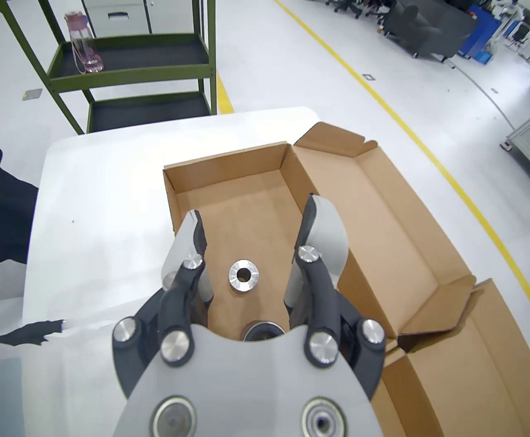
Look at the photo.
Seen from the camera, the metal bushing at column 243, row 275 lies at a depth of 29.1 cm.
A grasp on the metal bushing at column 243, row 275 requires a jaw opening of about 4.3 cm.
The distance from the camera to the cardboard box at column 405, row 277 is 28.9 cm.
